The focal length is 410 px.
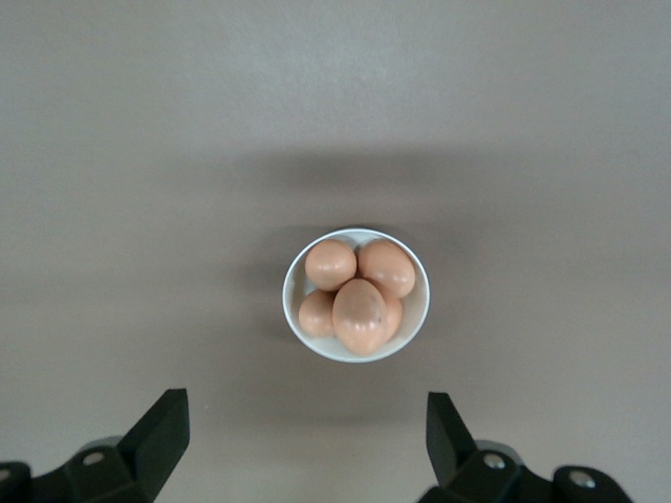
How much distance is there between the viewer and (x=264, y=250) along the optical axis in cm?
36.8

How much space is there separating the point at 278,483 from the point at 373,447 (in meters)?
0.119

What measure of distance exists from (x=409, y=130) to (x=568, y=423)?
35.8 centimetres

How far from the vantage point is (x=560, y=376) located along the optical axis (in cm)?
41.5

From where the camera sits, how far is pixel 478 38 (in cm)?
31.2

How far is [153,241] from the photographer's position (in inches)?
14.34

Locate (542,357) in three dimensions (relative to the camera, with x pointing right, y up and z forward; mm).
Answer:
(206, -106, 407)

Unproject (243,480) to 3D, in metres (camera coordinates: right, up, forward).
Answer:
(-0.107, -0.259, 0.459)

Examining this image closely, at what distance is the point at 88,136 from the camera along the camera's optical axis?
33.4cm

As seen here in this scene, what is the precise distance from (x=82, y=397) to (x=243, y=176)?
0.295 m

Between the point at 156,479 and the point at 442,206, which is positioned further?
the point at 442,206

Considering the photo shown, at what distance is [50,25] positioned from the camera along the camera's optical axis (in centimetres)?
30.7

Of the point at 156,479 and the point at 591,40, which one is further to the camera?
the point at 591,40

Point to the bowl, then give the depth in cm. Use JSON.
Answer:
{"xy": [293, 306], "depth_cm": 34.6}

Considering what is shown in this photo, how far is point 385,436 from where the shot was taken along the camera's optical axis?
43.9 cm

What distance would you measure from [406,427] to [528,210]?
257 millimetres

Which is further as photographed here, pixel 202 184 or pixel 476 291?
pixel 476 291

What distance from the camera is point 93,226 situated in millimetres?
359
